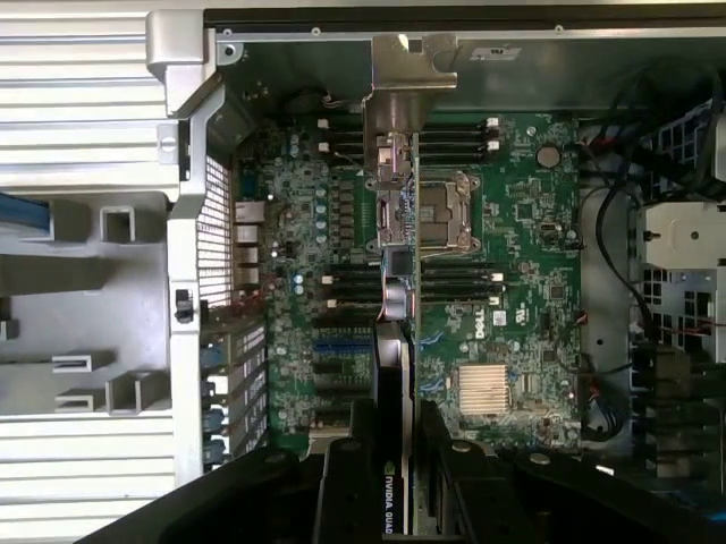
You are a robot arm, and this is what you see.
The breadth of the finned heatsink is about 5 cm.
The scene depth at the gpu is 15 cm.
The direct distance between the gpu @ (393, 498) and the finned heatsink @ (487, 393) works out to 27 cm.
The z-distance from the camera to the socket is 40 cm.
